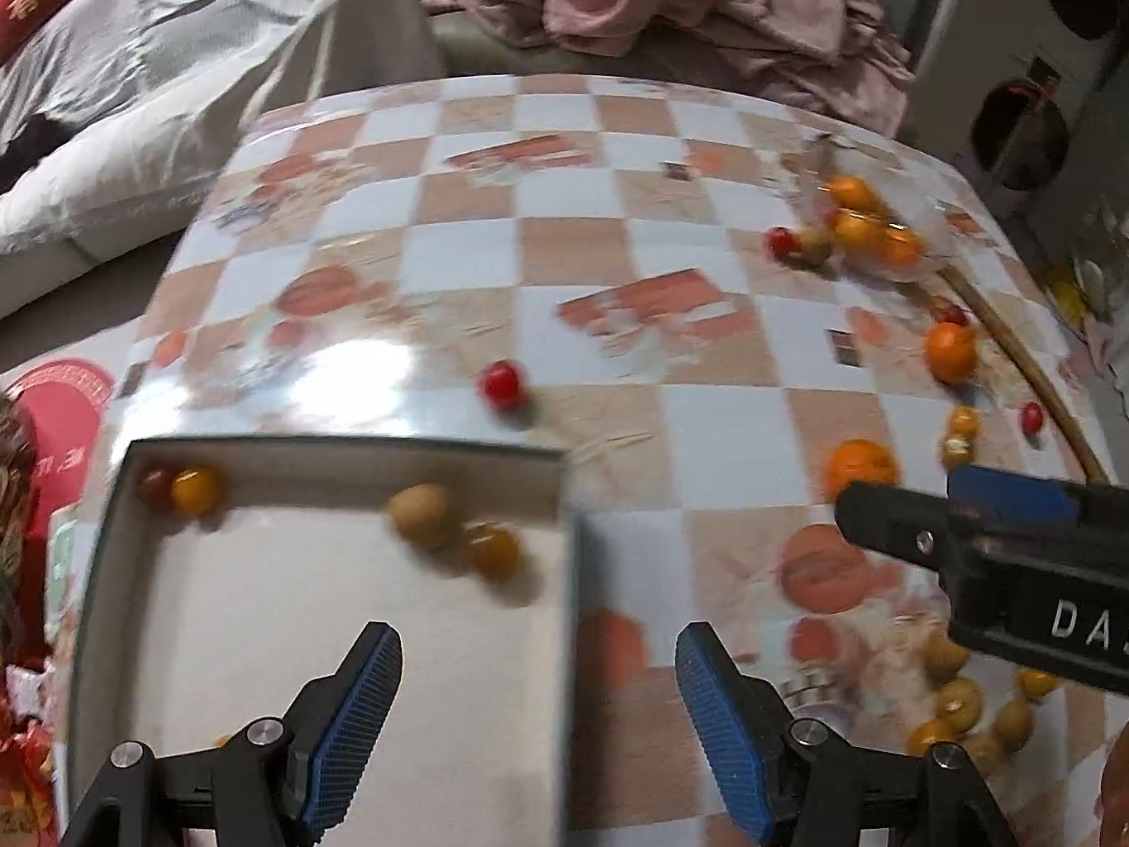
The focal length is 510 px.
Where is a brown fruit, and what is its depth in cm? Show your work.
Location: (422, 514)
Opposite edges: (411, 487), (441, 548)
Span in the image = √((441 − 411)² + (548 − 487)²) = 68 px
True span ≈ 2.6 cm
Distance = focal length × true span / span in the image = 510 × 2.6 / 68 = 19.5 cm
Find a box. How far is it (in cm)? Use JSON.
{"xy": [121, 562], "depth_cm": 17.8}
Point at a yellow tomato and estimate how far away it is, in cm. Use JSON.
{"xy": [493, 551], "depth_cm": 18.2}
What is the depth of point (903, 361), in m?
0.24
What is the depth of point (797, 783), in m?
0.07
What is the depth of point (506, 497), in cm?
20.7
